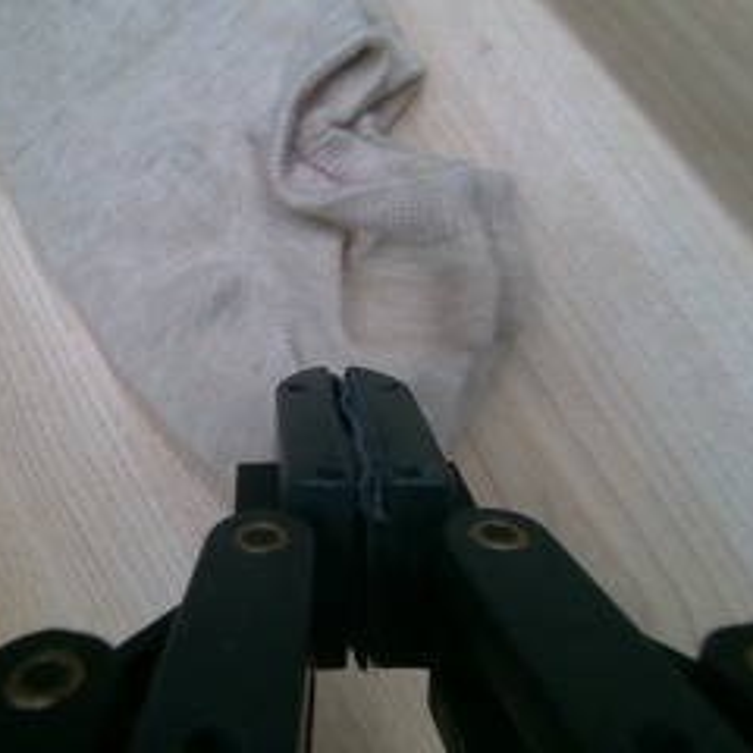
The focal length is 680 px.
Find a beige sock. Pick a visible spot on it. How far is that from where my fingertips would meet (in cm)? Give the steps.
Where the fingertips would meet: at (332, 415), depth: about 11.2 cm
Beige sock: at (268, 246), depth: about 14.5 cm
Forward = object depth - fingertip depth = 14.5 - 11.2 = 3.3 cm
Right of the fingertips: about -1.1 cm
Down from the fingertips: about -3.4 cm
Total distance = sqrt(forward^2 + right^2 + down^2) = sqrt(3.3^2 + (-1.1)^2 + (-3.4)^2) = 4.9 cm
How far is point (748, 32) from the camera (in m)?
0.135
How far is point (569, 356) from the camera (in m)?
0.132
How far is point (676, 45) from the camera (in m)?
0.137
